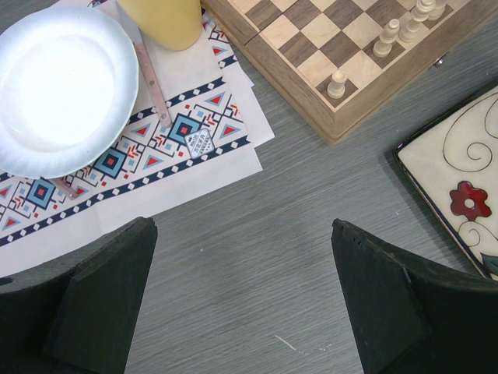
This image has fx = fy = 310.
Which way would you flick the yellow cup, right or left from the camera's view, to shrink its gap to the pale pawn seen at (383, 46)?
Right.
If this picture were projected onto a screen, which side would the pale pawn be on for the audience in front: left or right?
Right.
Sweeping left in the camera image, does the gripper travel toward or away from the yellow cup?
Toward.
